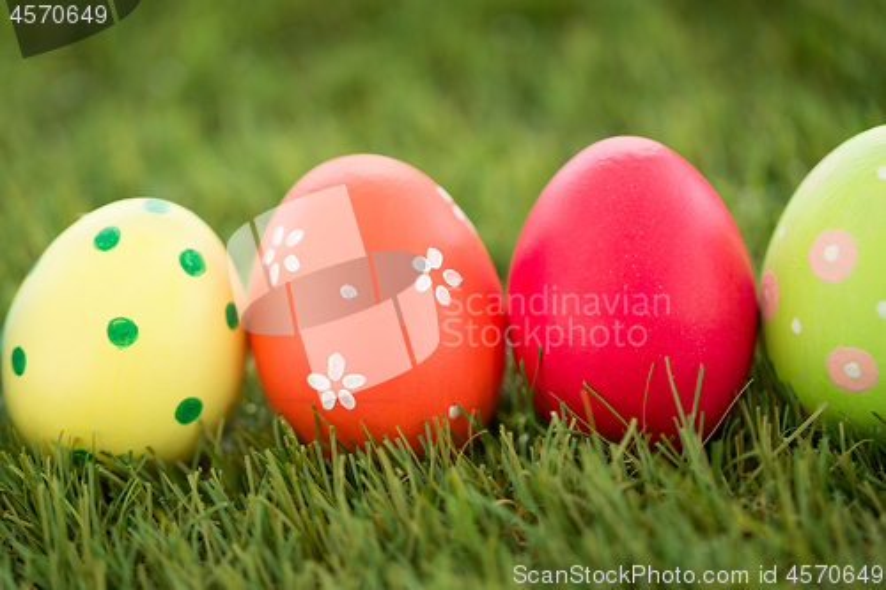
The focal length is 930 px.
### Give your best guess for how wide the easter egg near (633,293) is. I need it in cm. Number only.
4.2

### From this photo, how wide is the orange egg near (374,307), in cm? Number only.
4.5

### Find the distance between the orange egg near (374,307) and the camera. I need it in cm. Number only.
16.3

